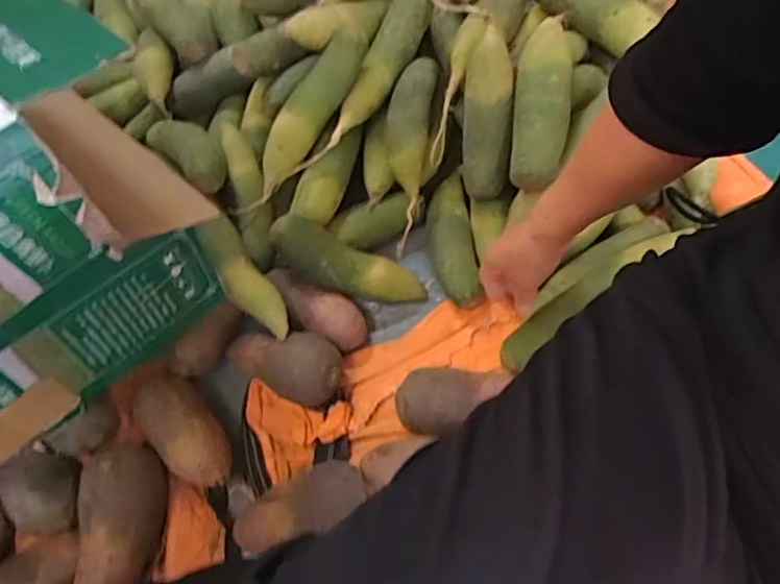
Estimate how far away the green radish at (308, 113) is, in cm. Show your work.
Endpoints: (366, 41), (263, 198)
True size ≈ 22.4 cm
Size in pixels = √((366 - 263)² + (198 - 41)²) = 188 px
Focal length ≈ 590 px
Distance from the camera = focal length × true size / size in pixels = 590 × 22.4 / 188 = 70.3 cm
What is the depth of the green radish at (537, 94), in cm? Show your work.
Endpoints: (547, 17), (535, 192)
True size ≈ 19.7 cm
Size in pixels = √((547 - 535)² + (192 - 17)²) = 175 px
Distance from the camera = focal length × true size / size in pixels = 590 × 19.7 / 175 = 66.4 cm
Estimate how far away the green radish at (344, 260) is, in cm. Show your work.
Endpoints: (272, 224), (425, 300)
True size ≈ 20.3 cm
Size in pixels = √((425 - 272)² + (300 - 224)²) = 171 px
Distance from the camera = focal length × true size / size in pixels = 590 × 20.3 / 171 = 70.0 cm
